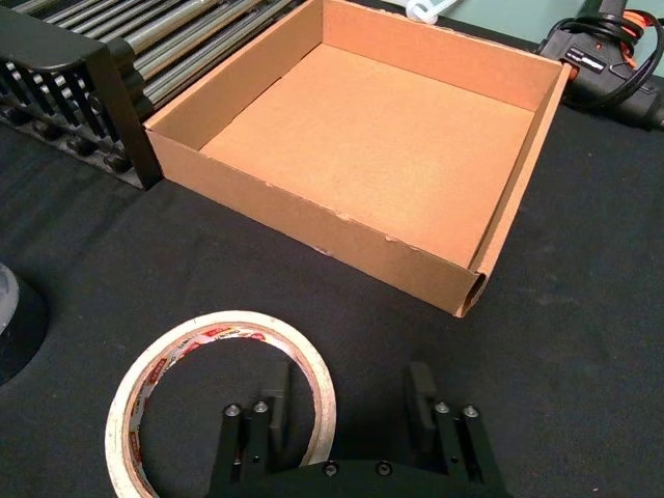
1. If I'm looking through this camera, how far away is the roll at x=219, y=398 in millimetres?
180
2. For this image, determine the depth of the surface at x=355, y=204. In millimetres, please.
246
